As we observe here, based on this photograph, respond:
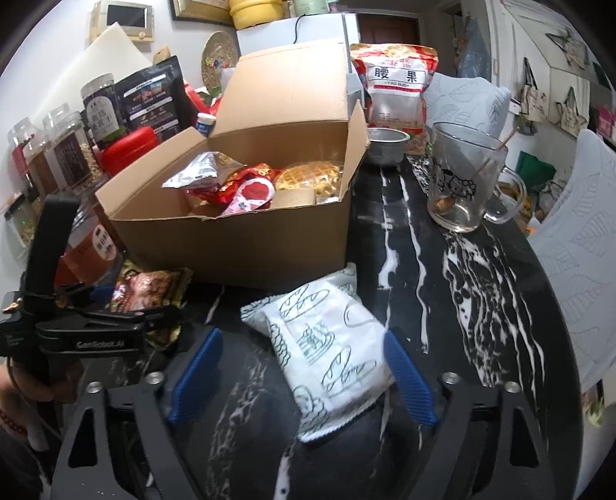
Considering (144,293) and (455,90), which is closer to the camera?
(144,293)

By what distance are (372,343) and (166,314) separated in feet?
0.512

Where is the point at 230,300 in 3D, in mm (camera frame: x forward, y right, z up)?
(206, -65, -34)

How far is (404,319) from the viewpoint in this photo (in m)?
0.170

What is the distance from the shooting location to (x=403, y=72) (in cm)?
30.1

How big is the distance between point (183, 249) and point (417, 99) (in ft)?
1.443

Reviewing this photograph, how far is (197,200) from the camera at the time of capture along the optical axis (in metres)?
0.338

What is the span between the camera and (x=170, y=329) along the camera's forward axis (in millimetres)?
176

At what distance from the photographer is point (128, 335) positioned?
0.118 meters

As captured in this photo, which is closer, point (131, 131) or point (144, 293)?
point (144, 293)

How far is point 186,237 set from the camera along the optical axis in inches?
6.64

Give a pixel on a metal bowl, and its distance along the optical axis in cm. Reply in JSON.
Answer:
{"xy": [387, 144], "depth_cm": 31.2}

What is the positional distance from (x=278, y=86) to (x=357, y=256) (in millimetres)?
324

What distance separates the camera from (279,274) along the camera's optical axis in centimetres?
18.7

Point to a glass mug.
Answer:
[462, 181]

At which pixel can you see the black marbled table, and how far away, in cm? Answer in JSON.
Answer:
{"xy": [443, 289], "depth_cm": 18.3}

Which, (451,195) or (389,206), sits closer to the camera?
(451,195)

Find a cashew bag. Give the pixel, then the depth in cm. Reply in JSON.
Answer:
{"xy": [397, 92], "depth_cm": 32.3}

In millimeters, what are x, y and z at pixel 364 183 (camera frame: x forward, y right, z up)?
(325, 89, 116)

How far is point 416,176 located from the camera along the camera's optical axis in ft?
1.085

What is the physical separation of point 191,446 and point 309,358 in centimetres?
11.3
